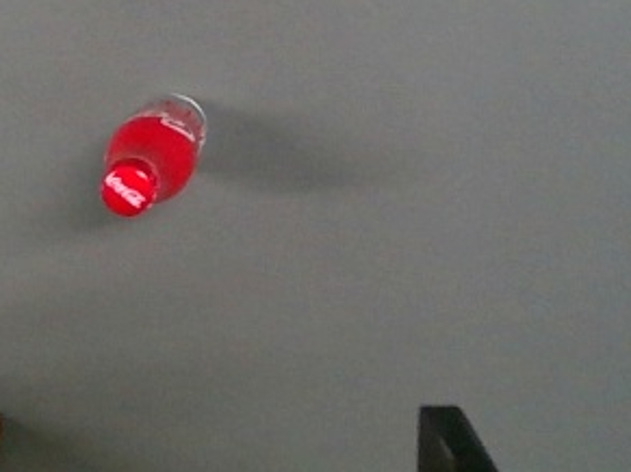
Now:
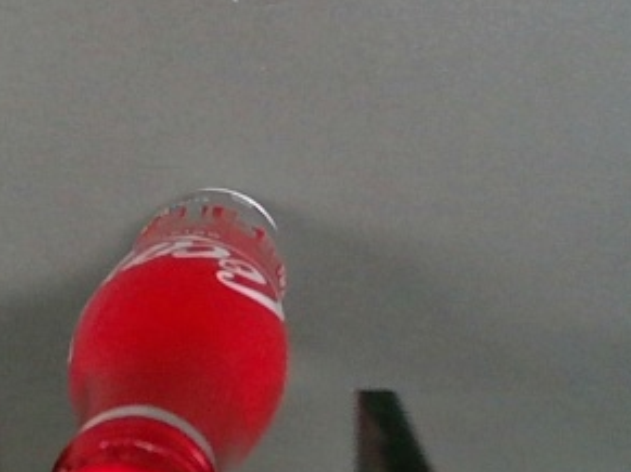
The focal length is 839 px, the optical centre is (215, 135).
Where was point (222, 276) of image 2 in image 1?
[163, 124]
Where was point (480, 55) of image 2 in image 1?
[300, 15]
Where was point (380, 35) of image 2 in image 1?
[248, 9]
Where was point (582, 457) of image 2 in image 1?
[368, 219]
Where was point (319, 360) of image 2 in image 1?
[230, 177]
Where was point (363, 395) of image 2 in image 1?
on the gripper
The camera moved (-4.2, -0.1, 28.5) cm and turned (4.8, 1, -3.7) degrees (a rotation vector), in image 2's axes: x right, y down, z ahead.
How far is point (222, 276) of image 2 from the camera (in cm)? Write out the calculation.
Same point in image 1: (163, 124)
Lens distortion: small
Without the rotation = (163, 124) rotated by (-4.8, -1, 3.7) degrees = (147, 191)
Disparity in y = 191 - 276 = -85 px
Pixels from centre = 191 - 135 = 56 px
Depth = (focal length × move down - pixels from centre × move ahead) / disparity = (839 × (-0.1) - 56 × 28.5) / (-85) = (-83.9 - 1596) / (-85) = -1679.9 / (-85) = 19.8 cm
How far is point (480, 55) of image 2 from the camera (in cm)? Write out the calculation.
Same point in image 1: (300, 15)
Lens distortion: small
Without the rotation = (300, 15) rotated by (-4.8, -1, 3.7) degrees = (290, 91)
Disparity in x = 290 - 480 = -190 px
Pixels from centre = 290 - 215 = 75 px
Depth = (focal length × move right - pixels from centre × move ahead) / disparity = (839 × (-4.2) - 75 × 28.5) / (-190) = (-3523.8 - 2137.5) / (-190) = -5661.3 / (-190) = 29.8 cm
